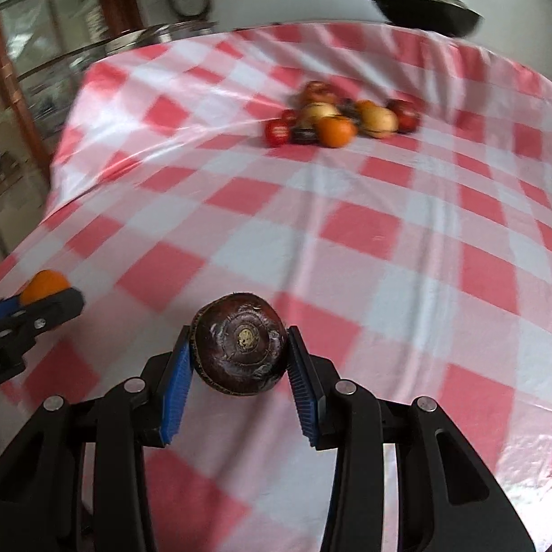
Query: To touch the dark brown fruit at pixel x=236, y=333, would the camera have to travel farther than the tomato at pixel x=276, y=129 is from it? Answer in JSON.
Result: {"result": "no"}
Query: If a portrait-mode effect kept the foreground crisp and blurred the background, which of the tomato at pixel x=276, y=129 or the dark brown fruit at pixel x=236, y=333 would end up blurrier? Answer in JSON.
Result: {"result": "the tomato"}
Query: If this photo were flipped upside down, would the tomato at pixel x=276, y=129 appear above the dark brown fruit at pixel x=236, y=333? Answer in JSON.
Result: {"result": "no"}
